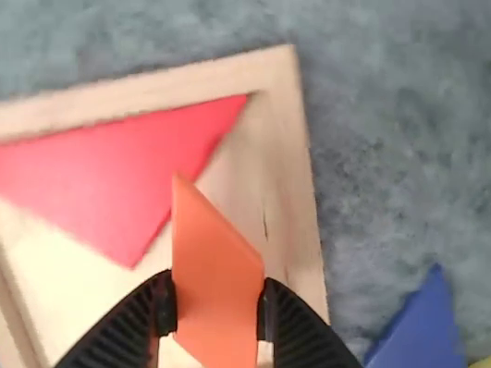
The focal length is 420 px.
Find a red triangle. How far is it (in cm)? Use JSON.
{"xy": [98, 180], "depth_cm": 12.8}
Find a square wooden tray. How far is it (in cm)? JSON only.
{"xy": [37, 287], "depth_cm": 15.2}
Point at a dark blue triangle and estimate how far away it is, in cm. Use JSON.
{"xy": [417, 360], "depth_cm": 14.7}
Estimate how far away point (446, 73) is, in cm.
12.3
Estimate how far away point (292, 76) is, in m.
0.116
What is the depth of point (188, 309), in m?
0.120
